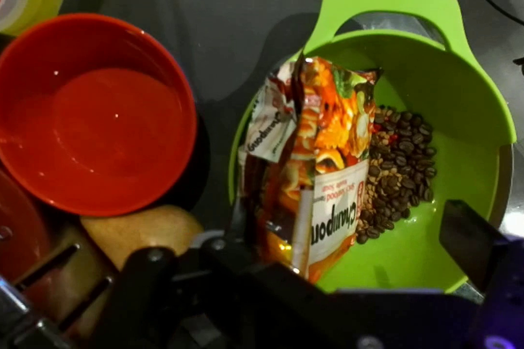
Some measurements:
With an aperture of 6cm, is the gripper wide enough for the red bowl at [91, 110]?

No

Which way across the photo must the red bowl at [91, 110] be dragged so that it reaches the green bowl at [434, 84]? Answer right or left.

Right

